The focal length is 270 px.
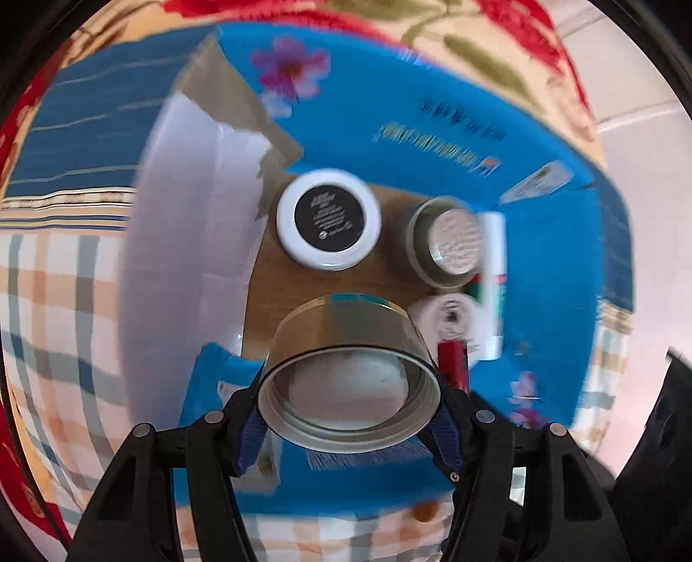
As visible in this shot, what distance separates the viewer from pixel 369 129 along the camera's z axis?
15.5cm

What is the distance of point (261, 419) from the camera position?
89 mm

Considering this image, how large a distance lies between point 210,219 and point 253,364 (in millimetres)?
111

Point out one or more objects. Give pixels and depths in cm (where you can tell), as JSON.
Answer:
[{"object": "open blue carton", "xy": [558, 268], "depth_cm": 19.9}, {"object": "gold jar lid", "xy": [346, 359], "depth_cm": 9.2}, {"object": "checked cloth", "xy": [52, 302]}]

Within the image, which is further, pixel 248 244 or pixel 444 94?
pixel 248 244

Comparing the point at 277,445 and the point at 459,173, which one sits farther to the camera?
the point at 459,173

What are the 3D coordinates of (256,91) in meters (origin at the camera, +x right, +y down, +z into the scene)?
(-0.055, -0.120, 0.118)

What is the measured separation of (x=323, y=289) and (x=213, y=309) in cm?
8.5

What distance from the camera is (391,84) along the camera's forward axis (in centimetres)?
11.9

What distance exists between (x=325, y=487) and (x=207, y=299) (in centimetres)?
13.9

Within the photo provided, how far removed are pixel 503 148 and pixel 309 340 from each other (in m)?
0.197

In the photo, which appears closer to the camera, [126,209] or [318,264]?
[126,209]

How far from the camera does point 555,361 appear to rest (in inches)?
7.69

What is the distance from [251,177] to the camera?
0.534ft

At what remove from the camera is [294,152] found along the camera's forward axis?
0.174 meters

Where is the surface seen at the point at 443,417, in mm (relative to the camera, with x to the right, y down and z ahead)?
(36, 47, 86)

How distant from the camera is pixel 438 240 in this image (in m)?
0.171

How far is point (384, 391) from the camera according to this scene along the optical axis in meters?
0.096
